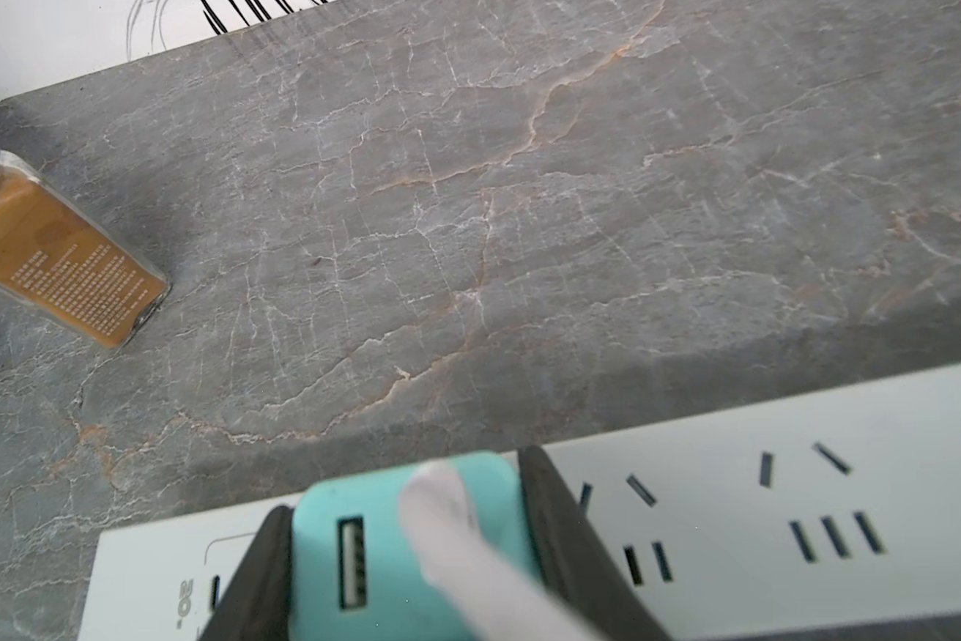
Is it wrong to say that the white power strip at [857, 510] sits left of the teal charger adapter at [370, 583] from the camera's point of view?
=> Yes
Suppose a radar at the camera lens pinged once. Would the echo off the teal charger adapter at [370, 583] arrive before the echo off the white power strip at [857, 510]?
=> Yes
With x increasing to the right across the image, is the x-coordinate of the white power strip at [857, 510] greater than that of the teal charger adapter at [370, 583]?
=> Yes
